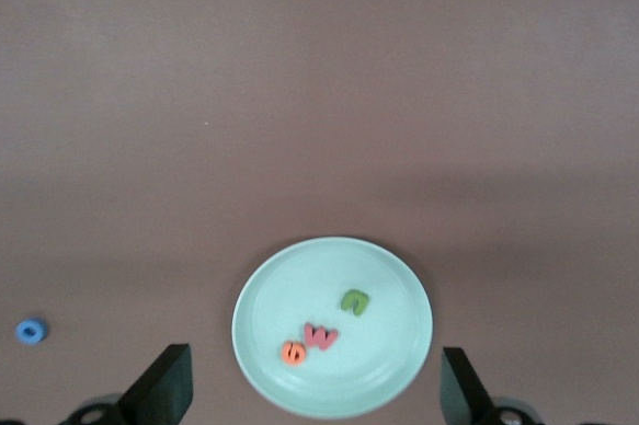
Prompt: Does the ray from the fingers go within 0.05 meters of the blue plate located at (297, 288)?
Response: No

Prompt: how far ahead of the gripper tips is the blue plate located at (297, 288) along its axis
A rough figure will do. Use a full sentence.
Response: The gripper's remaining advance to be level with the blue plate located at (297, 288) is 10 inches.

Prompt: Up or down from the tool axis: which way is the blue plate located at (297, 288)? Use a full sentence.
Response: For pointing at the blue plate located at (297, 288), the required vertical shift in the gripper's own frame is down.

